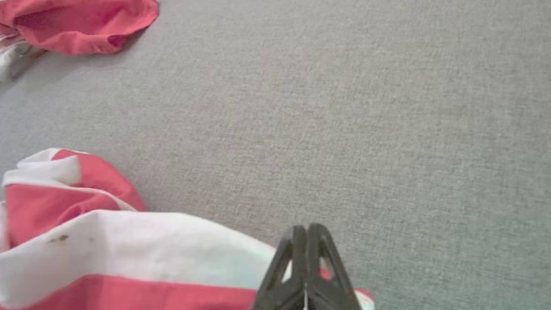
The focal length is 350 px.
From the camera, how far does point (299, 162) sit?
207 millimetres

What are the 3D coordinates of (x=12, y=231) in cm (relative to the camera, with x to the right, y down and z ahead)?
(-12.0, 3.5, 16.4)

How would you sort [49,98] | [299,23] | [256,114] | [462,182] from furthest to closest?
[49,98] > [299,23] > [256,114] > [462,182]

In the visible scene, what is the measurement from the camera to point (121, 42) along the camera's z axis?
37.7 centimetres

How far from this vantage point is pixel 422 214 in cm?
16.3

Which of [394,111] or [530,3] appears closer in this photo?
[394,111]

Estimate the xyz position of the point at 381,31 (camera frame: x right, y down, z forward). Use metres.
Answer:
(0.074, -0.086, 0.256)

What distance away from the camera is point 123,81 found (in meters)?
0.339

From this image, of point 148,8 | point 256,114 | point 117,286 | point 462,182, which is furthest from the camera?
point 148,8

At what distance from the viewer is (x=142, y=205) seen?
8.07 inches

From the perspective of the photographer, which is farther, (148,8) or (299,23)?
(148,8)

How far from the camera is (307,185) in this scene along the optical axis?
19.6cm

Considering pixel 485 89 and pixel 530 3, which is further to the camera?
pixel 530 3

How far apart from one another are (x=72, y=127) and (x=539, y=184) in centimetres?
34.2

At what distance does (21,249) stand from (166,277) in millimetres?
56

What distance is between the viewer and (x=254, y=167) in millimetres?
218

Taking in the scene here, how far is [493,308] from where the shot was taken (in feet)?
0.424

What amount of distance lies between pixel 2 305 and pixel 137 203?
0.078 metres

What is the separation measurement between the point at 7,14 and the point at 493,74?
436mm

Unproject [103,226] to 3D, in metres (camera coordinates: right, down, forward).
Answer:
(-0.070, 0.029, 0.147)

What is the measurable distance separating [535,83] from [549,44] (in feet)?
0.109

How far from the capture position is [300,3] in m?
0.325

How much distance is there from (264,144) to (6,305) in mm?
148
